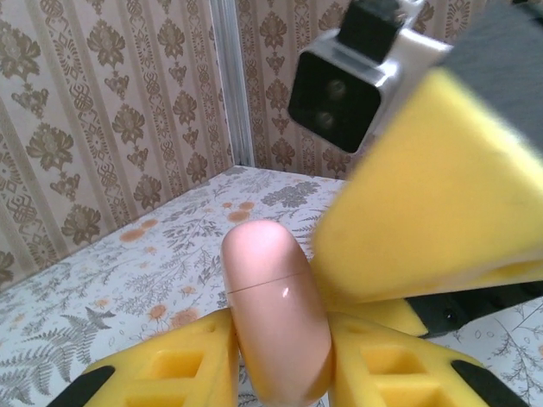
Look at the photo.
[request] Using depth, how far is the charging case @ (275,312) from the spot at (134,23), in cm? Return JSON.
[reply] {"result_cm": 67.3}
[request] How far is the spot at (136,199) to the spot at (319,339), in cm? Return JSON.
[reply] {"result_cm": 65.1}
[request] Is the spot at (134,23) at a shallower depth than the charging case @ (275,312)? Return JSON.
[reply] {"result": false}
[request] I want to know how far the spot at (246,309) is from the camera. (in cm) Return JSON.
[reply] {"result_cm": 7.0}
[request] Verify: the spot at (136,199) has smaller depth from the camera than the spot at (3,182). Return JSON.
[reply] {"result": false}
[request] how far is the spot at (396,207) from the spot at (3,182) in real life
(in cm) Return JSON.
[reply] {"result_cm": 57.8}
